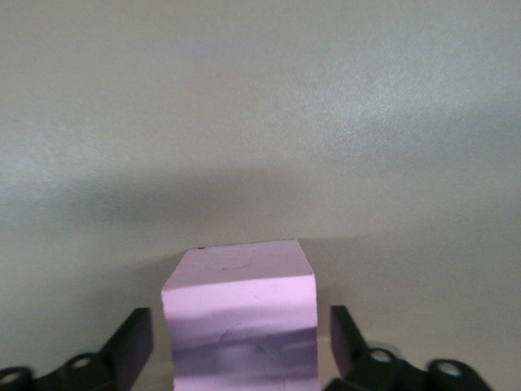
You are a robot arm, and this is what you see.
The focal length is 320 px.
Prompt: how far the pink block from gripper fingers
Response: It's 4.4 centimetres.

